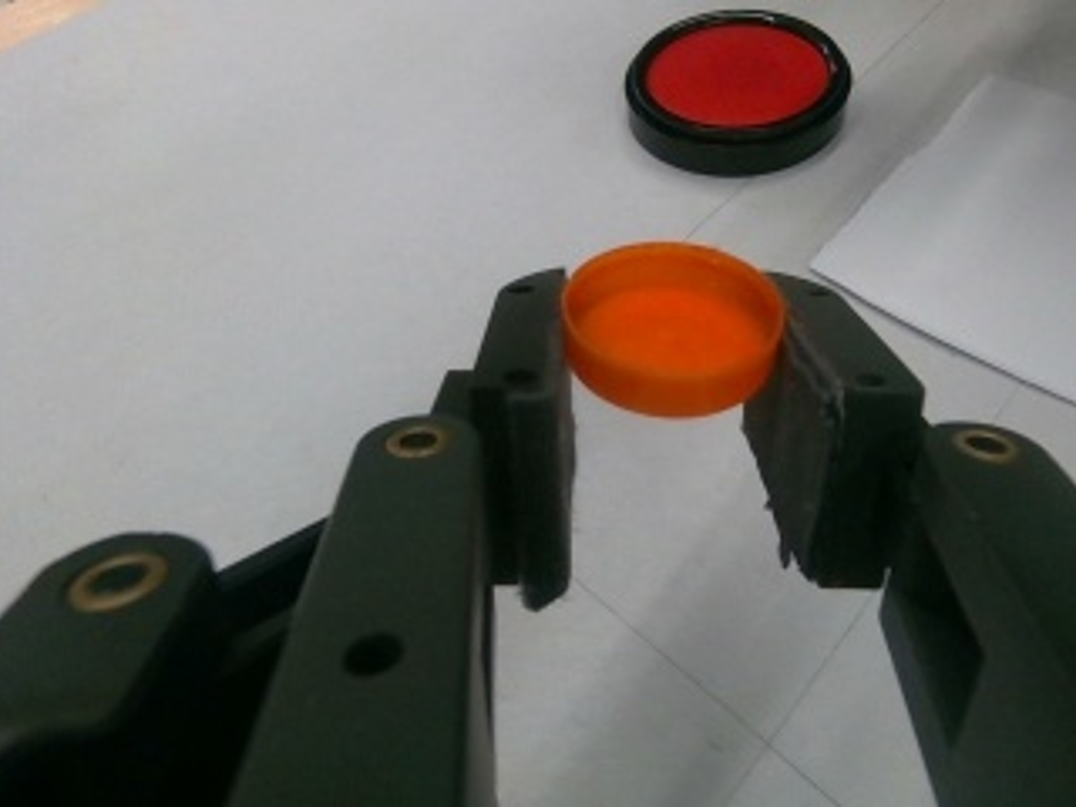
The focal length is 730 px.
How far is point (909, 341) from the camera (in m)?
0.18
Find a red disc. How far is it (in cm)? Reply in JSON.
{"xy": [738, 75], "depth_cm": 22.2}
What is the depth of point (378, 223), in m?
0.22
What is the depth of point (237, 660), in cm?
6.5
